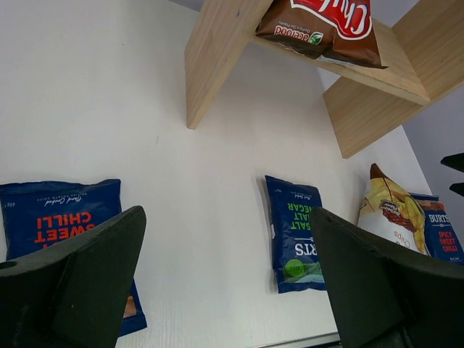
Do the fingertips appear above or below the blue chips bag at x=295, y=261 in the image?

The fingertips appear above the blue chips bag at x=295, y=261 in the image.

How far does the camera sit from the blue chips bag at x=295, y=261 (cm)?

Somewhere near 45.0 cm.

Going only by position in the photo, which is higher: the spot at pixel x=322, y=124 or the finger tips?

In the photo, the spot at pixel x=322, y=124 appears higher than the finger tips.

